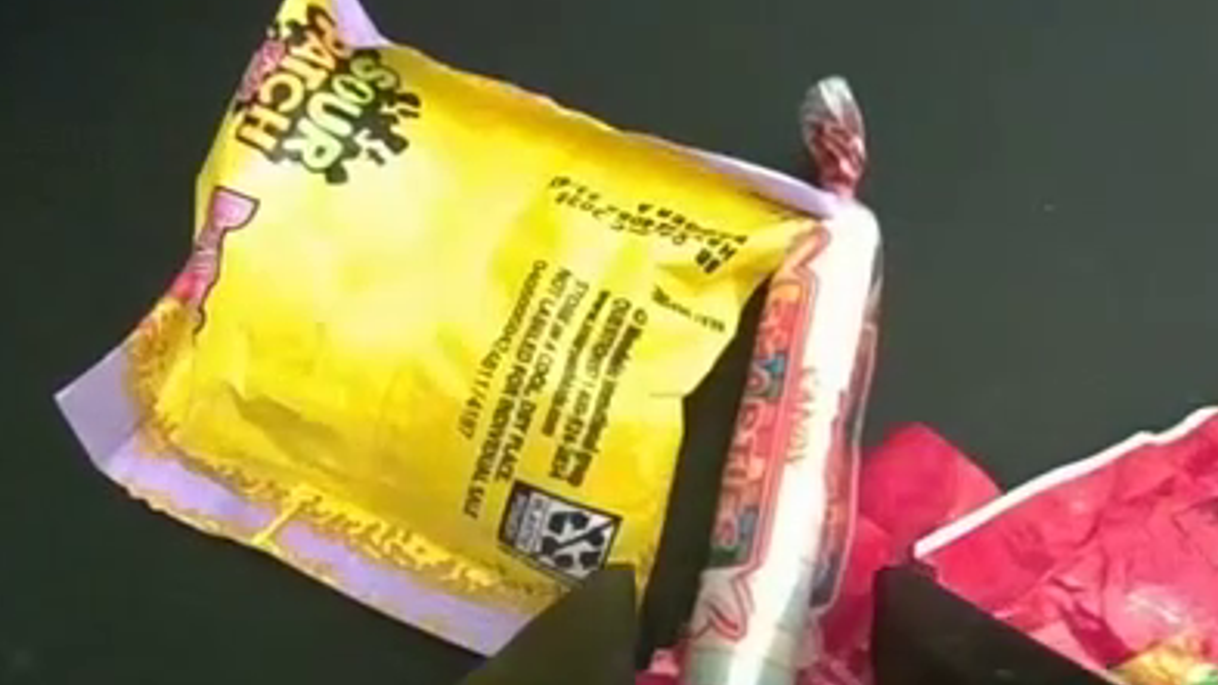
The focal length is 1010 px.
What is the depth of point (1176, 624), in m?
0.107
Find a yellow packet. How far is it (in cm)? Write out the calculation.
Position in the image: (416, 357)
Edges: (197, 195), (674, 448)
Apparent size = sqrt((674 - 197)^2 + (448 - 195)^2) = 540 px
Real size: about 6.6 cm
Distance from the camera = focal length * real size / apparent size = 1010 * 6.6 / 540 = 12.3 cm
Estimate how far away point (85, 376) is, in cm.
12.7
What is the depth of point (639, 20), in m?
0.143
